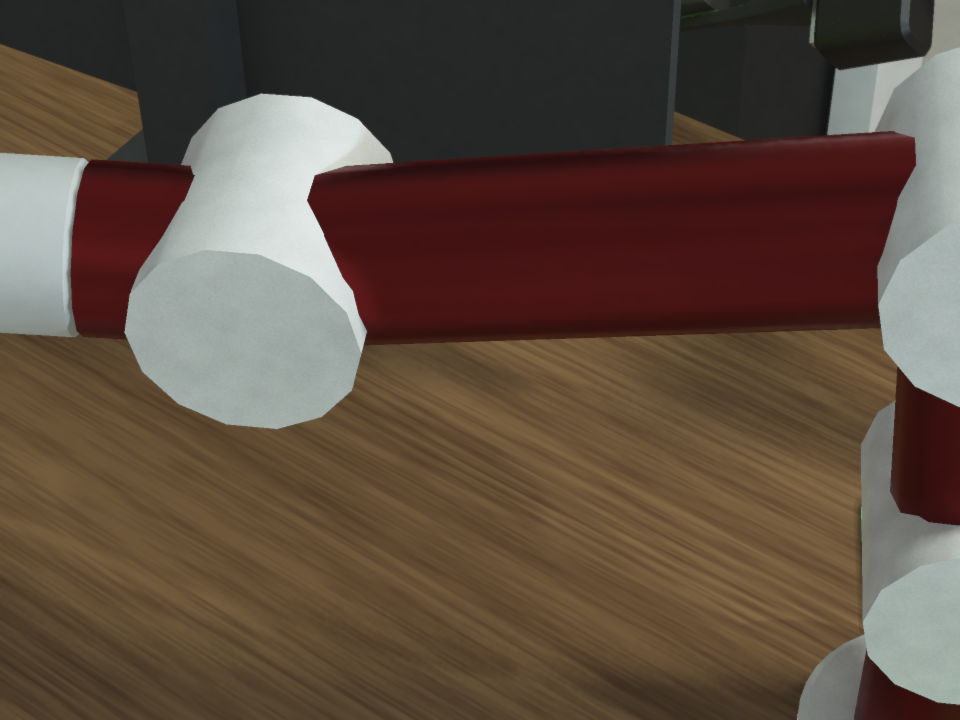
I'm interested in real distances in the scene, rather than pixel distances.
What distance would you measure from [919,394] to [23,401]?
54.6 centimetres

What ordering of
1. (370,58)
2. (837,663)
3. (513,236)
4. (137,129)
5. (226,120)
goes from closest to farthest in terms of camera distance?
(513,236) → (226,120) → (837,663) → (370,58) → (137,129)

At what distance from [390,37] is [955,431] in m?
0.406

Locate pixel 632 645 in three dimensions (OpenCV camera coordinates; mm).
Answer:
(73, 136, 957)

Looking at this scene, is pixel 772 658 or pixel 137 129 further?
pixel 137 129

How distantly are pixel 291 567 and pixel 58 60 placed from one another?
349mm

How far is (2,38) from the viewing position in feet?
3.826

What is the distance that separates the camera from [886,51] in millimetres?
1064

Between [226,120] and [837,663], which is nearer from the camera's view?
[226,120]

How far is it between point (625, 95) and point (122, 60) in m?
0.322

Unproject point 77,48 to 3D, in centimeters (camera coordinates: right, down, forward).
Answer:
(-22.8, -17.6, 113.7)

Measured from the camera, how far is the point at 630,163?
0.709 m

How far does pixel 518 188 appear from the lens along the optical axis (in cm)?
71.4

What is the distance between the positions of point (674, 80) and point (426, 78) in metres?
0.139

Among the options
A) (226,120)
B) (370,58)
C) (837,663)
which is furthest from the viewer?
(370,58)

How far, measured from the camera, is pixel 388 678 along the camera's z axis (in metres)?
0.944

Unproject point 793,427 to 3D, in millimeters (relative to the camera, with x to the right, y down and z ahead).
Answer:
(166, 36, 1064)

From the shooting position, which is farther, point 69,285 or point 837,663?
point 837,663

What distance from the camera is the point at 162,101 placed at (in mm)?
1084

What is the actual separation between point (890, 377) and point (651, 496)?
0.161 meters

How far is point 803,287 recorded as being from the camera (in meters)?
0.683

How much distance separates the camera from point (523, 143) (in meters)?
1.003

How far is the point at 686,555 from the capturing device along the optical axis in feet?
3.276
